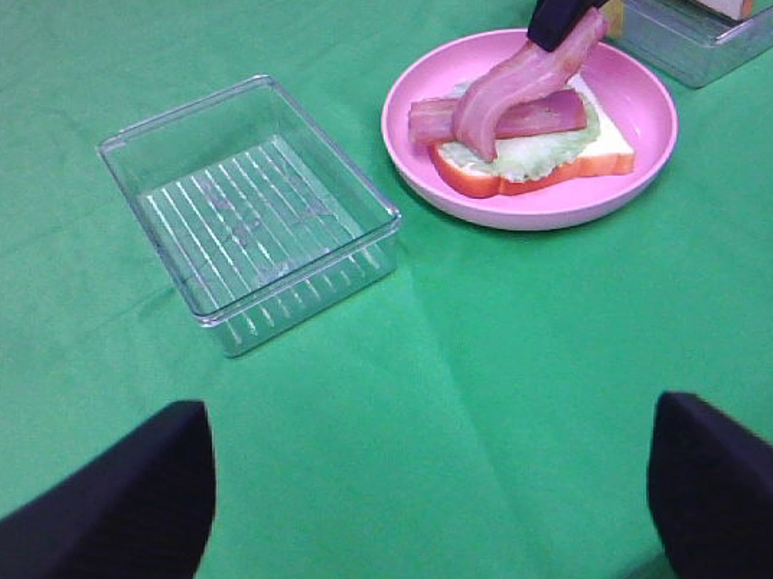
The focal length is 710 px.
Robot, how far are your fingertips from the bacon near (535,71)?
383 millimeters
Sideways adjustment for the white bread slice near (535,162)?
80 millimeters right
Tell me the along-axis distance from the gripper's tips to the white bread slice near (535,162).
380 millimeters
